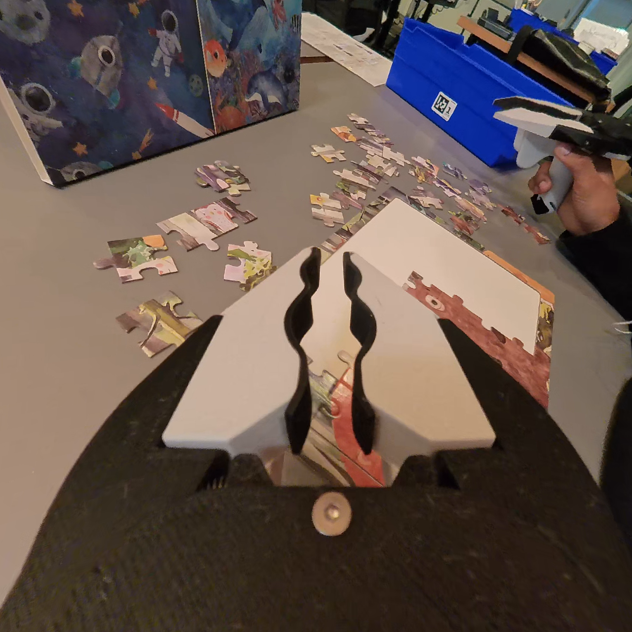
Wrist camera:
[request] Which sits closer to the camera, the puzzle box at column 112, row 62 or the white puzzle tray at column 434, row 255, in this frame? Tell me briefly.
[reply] Going with the puzzle box.
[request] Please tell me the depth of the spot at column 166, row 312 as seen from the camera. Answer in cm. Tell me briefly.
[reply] The camera is 20.2 centimetres from the spot at column 166, row 312.
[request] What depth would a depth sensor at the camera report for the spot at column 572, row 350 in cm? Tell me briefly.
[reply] About 29.8 centimetres.
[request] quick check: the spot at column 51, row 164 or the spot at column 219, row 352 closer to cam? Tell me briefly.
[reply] The spot at column 219, row 352.
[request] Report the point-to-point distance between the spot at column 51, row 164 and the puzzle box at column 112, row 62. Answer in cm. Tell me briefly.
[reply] Roughly 8.0 centimetres in a straight line.
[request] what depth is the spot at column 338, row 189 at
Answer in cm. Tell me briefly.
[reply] That's 33.3 centimetres.
